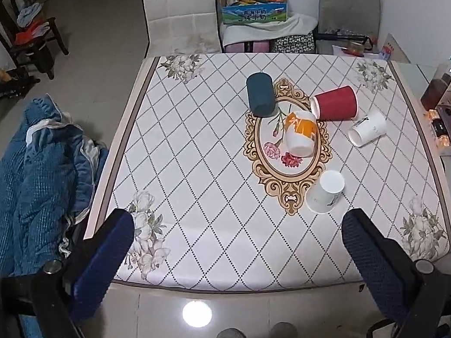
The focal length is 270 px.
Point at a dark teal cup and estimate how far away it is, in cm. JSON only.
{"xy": [259, 94], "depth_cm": 66.9}
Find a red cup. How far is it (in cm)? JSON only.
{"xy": [335, 103], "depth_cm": 63.5}
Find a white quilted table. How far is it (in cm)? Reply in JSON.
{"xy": [200, 186], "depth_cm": 57.6}
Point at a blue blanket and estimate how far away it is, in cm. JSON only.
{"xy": [27, 178], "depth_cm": 79.8}
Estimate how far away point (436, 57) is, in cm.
87.5
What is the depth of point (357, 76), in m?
0.797
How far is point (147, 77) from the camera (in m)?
0.800
